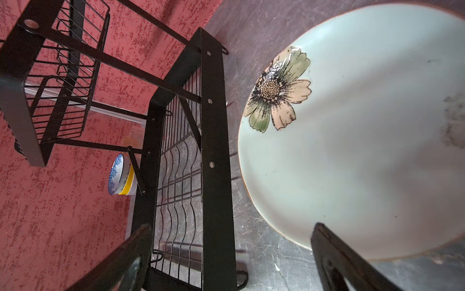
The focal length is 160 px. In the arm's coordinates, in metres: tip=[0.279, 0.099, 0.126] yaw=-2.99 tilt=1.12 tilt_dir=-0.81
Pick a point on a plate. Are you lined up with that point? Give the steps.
Plate: at (351, 147)
Where the gripper would land if lowered straight down: (302, 224)
Offset right in the image: about 0.048 m
Offset up in the image: about 0.060 m
Image right, in the arm's axes = (cos(yaw), sin(yaw)) = (cos(-2.99), sin(-2.99)) = (-0.989, -0.151)
Image up, in the arm's axes = (-sin(yaw), cos(yaw)) = (0.151, -0.989)
Move = offset right * image right + offset up * image up = 0.048 * (-0.989, -0.151) + 0.060 * (0.151, -0.989) = (-0.038, -0.067) m
Target = tip + move = (0.279, 0.099) + (-0.038, -0.067) = (0.241, 0.032) m
Length of the move = sqrt((-0.038)^2 + (-0.067)^2) = 0.077 m
Lined up (within 0.02 m)? 0.077 >= 0.02, so no
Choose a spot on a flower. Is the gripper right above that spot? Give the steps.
Flower: at (278, 90)
Where the gripper would land if lowered straight down: (302, 224)
Offset right in the image: about -0.006 m
Offset up in the image: about 0.140 m
Image right, in the arm's axes = (cos(yaw), sin(yaw)) = (cos(-2.99), sin(-2.99)) = (-0.989, -0.151)
Image up, in the arm's axes = (-sin(yaw), cos(yaw)) = (0.151, -0.989)
Move = offset right * image right + offset up * image up = -0.006 * (-0.989, -0.151) + 0.140 * (0.151, -0.989) = (0.027, -0.138) m
Target = tip + move = (0.279, 0.099) + (0.027, -0.138) = (0.306, -0.039) m
Length of the move = sqrt(0.027^2 + (-0.138)^2) = 0.141 m
Lined up (within 0.02 m)? 0.141 >= 0.02, so no
